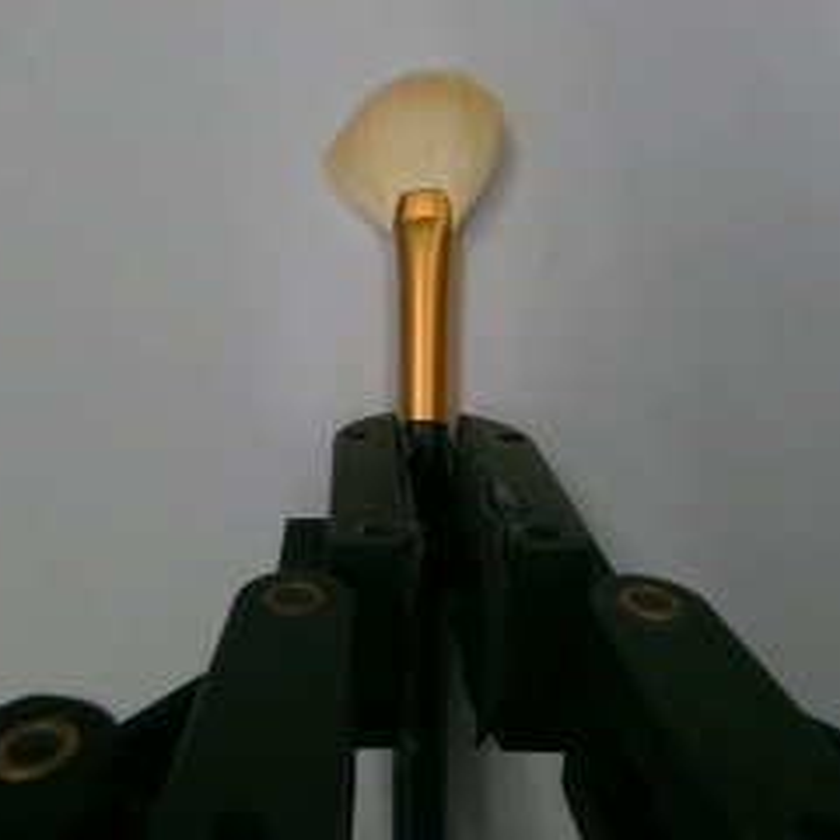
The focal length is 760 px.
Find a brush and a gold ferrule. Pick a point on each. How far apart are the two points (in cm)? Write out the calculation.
Brush: pixel (414, 148), depth ≈ 9.4 cm
Gold ferrule: pixel (425, 211), depth ≈ 9.2 cm
Difference in the image plane ≈ 0.8 cm
Depth difference = 9.4 − 9.2 = 0.2 cm
Distance = √(difference in the image plane² + depth difference²) = √(0.8² + 0.2²) = 0.8 cm
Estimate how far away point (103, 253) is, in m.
0.120
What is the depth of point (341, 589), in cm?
6.6
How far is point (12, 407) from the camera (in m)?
0.117
